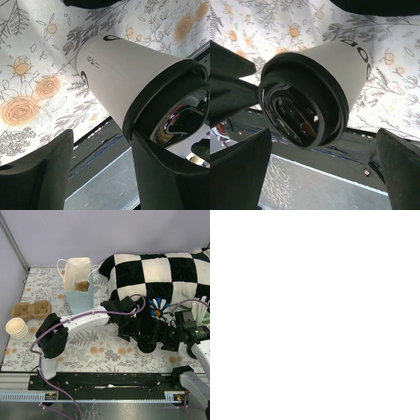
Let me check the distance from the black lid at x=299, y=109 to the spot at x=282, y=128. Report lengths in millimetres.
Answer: Roughly 29 mm
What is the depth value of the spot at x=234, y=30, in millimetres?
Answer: Roughly 333 mm
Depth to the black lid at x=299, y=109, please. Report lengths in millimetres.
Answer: Roughly 140 mm
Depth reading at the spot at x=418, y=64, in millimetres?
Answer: Roughly 200 mm
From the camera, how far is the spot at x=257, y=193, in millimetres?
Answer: Roughly 118 mm
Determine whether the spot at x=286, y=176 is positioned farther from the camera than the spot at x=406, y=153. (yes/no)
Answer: Yes
